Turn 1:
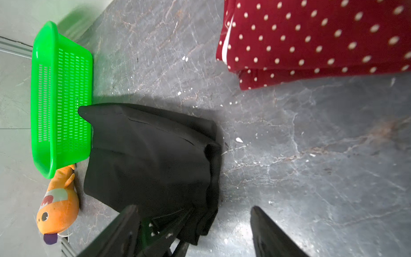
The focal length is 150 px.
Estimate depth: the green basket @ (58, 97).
33.4 centimetres.
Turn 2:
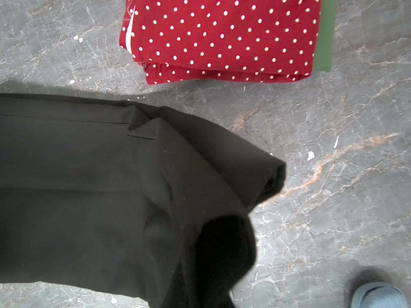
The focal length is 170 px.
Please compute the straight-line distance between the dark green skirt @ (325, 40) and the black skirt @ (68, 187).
37.2 centimetres.
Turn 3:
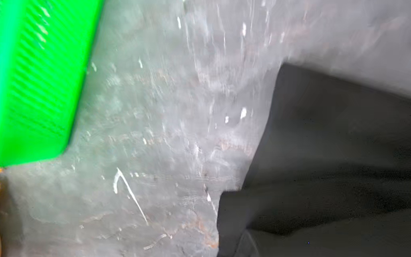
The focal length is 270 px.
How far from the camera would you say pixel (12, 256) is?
37.2 centimetres.
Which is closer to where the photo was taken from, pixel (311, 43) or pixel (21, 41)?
Pixel (311, 43).
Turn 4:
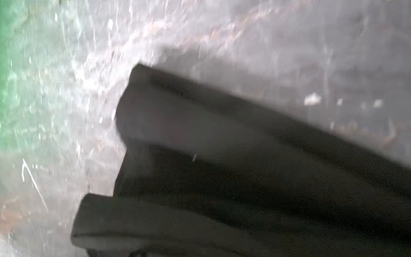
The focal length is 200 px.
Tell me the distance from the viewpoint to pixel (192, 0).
13.4 centimetres.
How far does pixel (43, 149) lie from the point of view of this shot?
18.3 centimetres.
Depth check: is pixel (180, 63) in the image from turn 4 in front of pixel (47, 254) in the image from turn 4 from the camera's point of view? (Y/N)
Y.
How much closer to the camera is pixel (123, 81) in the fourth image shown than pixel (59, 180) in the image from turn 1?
30.9 centimetres.
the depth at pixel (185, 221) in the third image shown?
24.7 centimetres.
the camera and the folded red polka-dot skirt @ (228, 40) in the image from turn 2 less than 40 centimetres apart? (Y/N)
Y.
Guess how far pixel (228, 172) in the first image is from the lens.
20.5 centimetres.
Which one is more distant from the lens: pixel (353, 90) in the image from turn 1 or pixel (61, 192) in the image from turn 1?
Pixel (61, 192) in the image from turn 1.
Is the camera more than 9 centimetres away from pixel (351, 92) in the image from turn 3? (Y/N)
Y.
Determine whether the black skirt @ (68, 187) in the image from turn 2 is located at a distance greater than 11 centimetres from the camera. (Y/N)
Y.
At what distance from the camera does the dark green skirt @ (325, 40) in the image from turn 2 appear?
21.0 centimetres.
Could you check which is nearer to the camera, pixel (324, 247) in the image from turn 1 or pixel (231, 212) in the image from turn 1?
Pixel (324, 247) in the image from turn 1.
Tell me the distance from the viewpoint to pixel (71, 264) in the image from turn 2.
23.3 centimetres.
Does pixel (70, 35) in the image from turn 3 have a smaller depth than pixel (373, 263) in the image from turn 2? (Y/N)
N.
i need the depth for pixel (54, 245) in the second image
23.3 centimetres.
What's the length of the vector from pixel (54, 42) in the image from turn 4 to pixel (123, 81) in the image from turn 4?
9.5 centimetres.
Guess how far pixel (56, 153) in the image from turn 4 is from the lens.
17.7 centimetres.
